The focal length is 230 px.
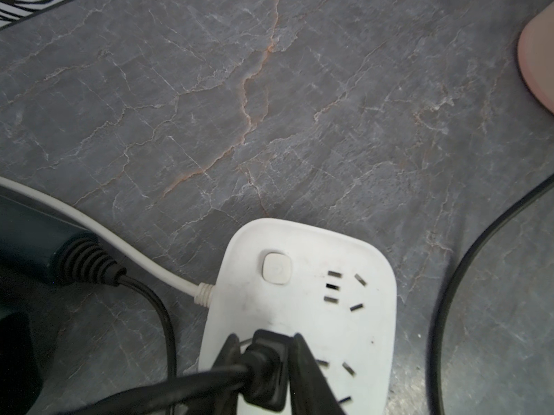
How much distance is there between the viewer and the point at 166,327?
0.136 meters

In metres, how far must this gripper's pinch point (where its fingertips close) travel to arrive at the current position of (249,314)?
0.027

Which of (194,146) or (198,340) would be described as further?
(194,146)

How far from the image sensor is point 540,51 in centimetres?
19.7

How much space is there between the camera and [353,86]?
0.189 meters

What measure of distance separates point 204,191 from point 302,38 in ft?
0.472

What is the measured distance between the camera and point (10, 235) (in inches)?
4.60

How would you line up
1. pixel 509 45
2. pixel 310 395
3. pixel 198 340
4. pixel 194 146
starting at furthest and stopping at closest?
pixel 509 45 > pixel 194 146 > pixel 198 340 > pixel 310 395

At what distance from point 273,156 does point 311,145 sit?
30 millimetres

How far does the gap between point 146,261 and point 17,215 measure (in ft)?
0.235

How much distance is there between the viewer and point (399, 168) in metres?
0.177

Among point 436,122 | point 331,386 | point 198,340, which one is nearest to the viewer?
point 331,386

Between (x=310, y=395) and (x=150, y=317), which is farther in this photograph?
(x=150, y=317)

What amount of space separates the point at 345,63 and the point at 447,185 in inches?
4.66

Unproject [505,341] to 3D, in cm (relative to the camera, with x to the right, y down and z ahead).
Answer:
(15.0, 8.2, 15.9)

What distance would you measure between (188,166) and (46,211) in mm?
98

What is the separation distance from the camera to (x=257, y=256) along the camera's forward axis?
12.6cm

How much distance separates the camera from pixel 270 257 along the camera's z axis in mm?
125

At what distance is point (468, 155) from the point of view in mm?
185

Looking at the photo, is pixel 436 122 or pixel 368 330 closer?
pixel 368 330

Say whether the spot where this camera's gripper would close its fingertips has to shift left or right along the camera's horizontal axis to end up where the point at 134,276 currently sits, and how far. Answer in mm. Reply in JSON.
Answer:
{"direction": "left", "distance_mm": 88}

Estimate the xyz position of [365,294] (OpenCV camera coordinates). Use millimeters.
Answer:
(47, 44, 128)

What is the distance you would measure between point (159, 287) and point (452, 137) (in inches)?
9.30

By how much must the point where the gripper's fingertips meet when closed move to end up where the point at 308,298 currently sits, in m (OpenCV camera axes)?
(0.021, -0.006, 0.029)

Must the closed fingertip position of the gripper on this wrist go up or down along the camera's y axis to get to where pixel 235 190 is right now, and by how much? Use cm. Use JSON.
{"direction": "up", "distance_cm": 6.3}

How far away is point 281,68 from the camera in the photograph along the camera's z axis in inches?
7.34

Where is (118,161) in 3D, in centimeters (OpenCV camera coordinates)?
(-11.3, -3.1, 16.0)
